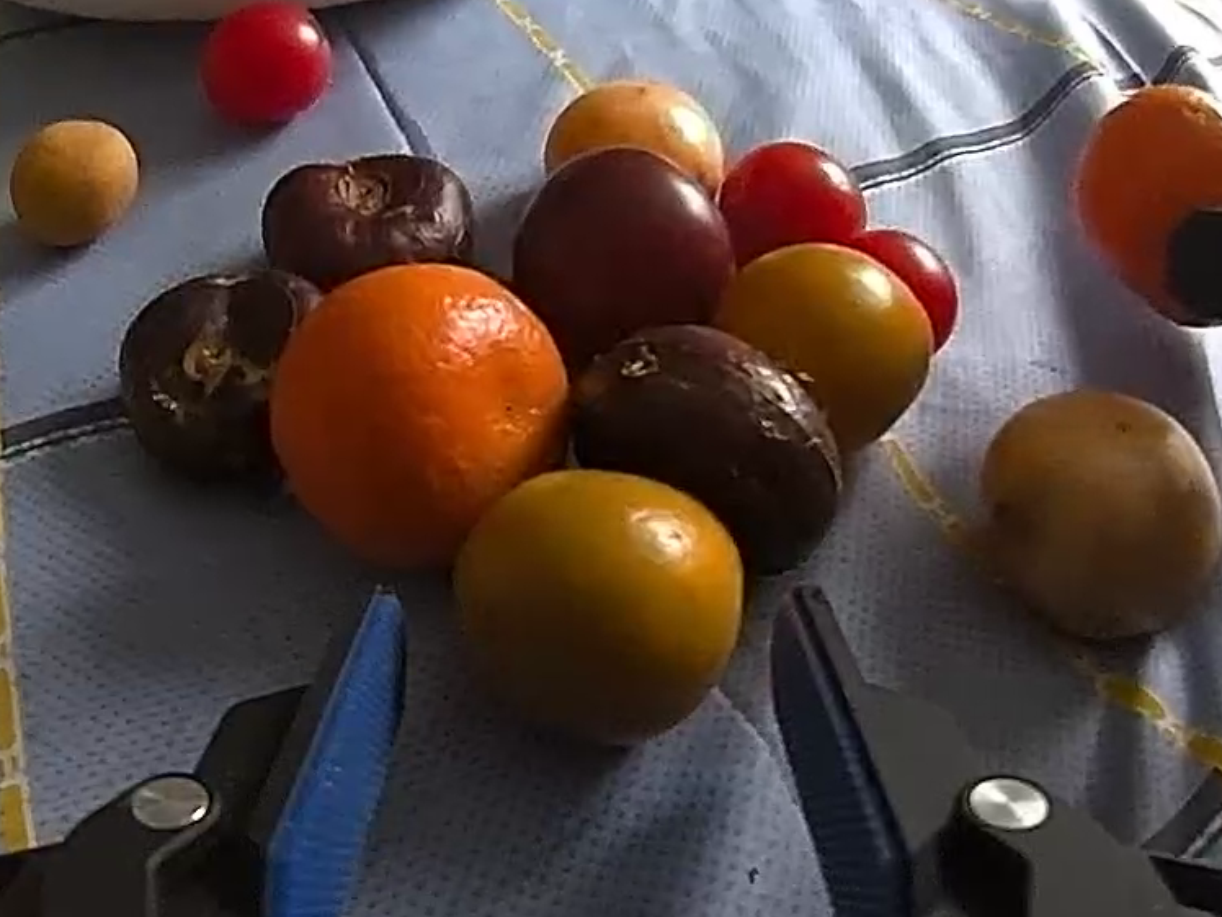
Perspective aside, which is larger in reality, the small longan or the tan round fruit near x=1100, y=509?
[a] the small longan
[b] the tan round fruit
b
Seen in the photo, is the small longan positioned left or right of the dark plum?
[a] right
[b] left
b
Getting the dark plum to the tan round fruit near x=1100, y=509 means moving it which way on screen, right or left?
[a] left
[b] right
b
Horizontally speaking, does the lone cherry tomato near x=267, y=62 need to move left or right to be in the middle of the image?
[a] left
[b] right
b
